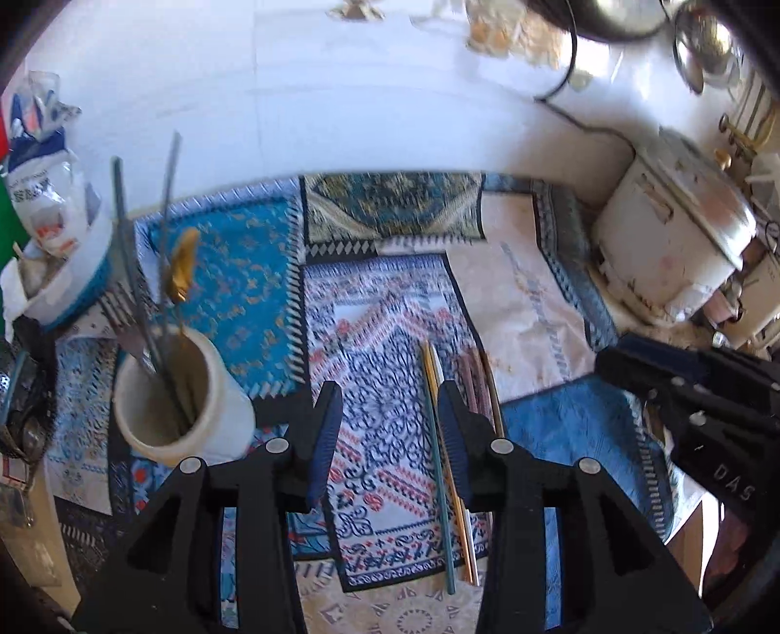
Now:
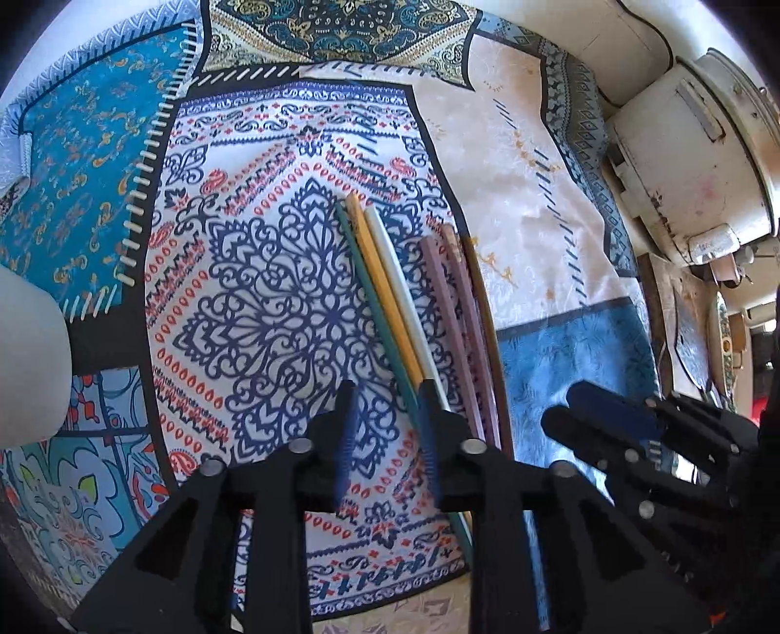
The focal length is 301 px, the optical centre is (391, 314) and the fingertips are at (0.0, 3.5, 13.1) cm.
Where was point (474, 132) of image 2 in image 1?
[487, 279]
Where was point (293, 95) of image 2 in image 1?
[376, 268]
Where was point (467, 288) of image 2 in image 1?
[483, 382]
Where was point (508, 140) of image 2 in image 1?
[510, 279]
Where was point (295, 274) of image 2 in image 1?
[395, 378]
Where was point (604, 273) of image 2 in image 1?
[582, 355]
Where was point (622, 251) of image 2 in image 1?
[601, 335]
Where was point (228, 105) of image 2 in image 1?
[337, 274]
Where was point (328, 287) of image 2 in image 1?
[412, 385]
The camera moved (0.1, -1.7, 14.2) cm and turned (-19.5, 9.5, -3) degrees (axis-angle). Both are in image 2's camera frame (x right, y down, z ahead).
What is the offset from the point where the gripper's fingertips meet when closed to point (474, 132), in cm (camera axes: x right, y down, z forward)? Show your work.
In image 1: (487, 279)
Lens distortion: too large to triangulate
Depth ≈ 19.5 cm
Right of the camera ≈ 6.4 cm
Down from the camera ≈ -14.0 cm
From the fingertips = (right, down, depth) − fingertips = (6.4, -14.0, 19.5) − (0.0, 3.5, 13.1) = (6.4, -17.5, 6.4) cm
Would the fingertips close on that exact spot? no
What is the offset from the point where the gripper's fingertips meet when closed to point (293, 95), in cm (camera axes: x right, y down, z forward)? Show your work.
In image 1: (376, 268)
Lens distortion: too large to triangulate
Depth ≈ 15.2 cm
Right of the camera ≈ -6.4 cm
Down from the camera ≈ -14.5 cm
From the fingertips = (right, down, depth) − fingertips = (-6.4, -14.5, 15.2) − (0.0, 3.5, 13.1) = (-6.4, -18.0, 2.1) cm
Would the fingertips close on that exact spot? no
